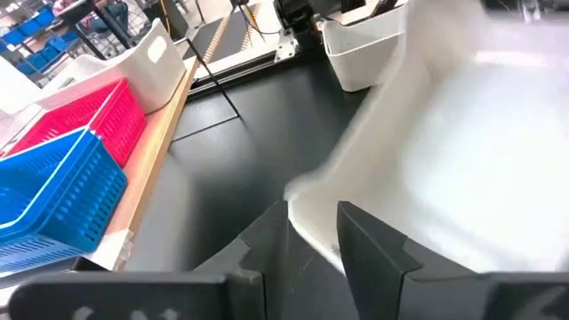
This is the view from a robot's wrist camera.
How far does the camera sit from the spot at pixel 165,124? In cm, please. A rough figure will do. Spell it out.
thirty-eight centimetres
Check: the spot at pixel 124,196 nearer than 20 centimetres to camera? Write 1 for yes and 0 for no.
0
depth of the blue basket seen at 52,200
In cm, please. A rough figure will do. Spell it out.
twenty-four centimetres
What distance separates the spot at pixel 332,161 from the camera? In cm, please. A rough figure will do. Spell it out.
forty-two centimetres
